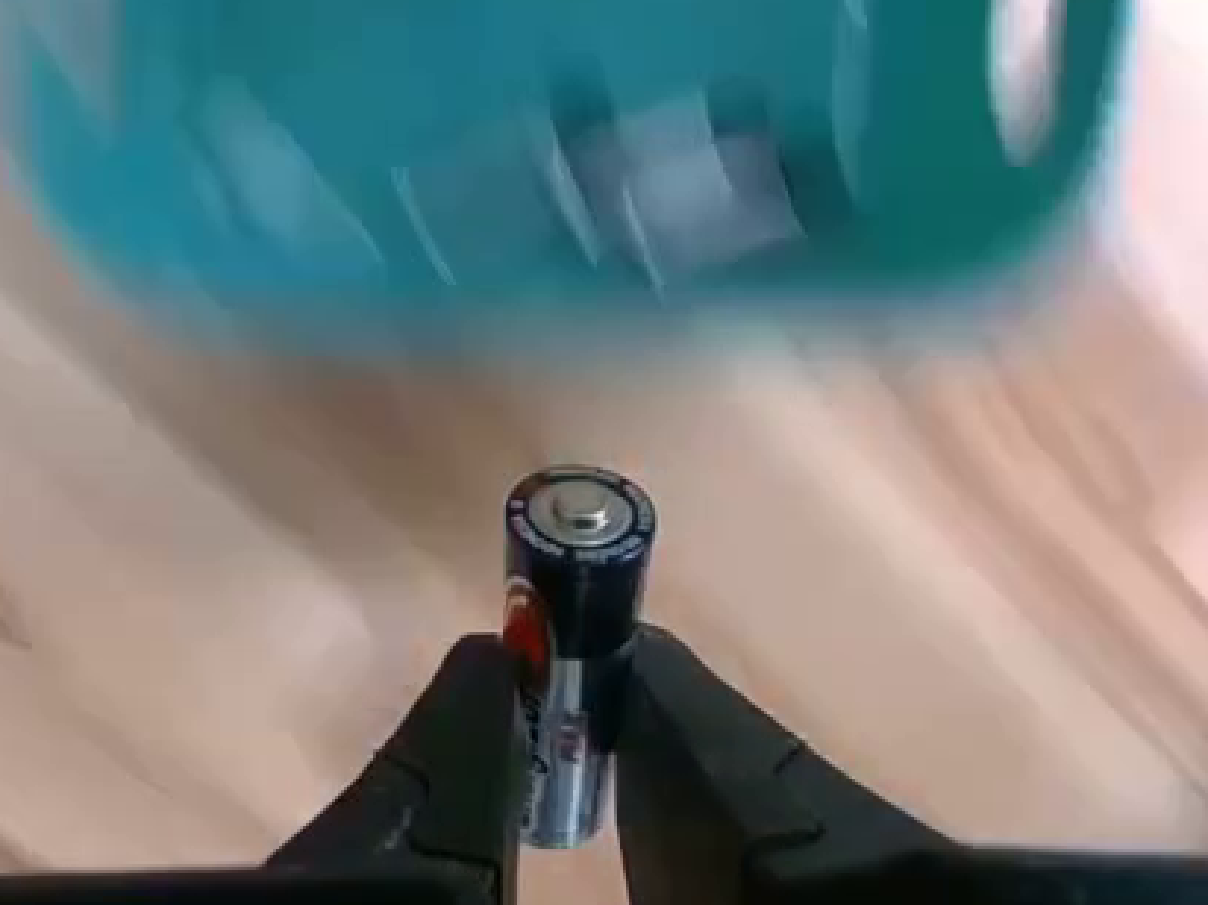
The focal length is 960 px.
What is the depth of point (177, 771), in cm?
20.1
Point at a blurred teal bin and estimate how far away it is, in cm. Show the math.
Position in the image: (542, 127)
Edges: (16, 158), (1091, 158)
Apparent span = 1091 − 16 = 1075 px
Physical span ≈ 21.5 cm
Depth = focal length × physical span / apparent span = 960 × 21.5 / 1075 = 19.2 cm
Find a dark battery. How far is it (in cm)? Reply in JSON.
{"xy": [577, 615], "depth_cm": 9.0}
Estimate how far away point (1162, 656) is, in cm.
21.7
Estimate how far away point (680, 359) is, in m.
0.196
